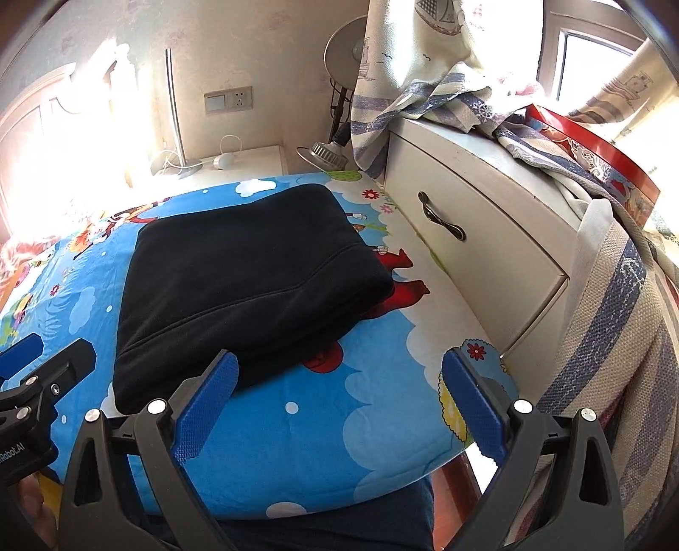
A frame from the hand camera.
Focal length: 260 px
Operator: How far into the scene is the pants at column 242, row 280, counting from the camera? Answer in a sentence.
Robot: From the viewpoint of this photo, the pants at column 242, row 280 is 24.7cm away.
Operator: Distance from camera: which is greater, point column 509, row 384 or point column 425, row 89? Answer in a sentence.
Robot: Checking point column 509, row 384 against point column 425, row 89, the farther from the camera turns out to be point column 425, row 89.
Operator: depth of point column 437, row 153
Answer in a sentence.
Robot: Point column 437, row 153 is at a depth of 32.7cm.
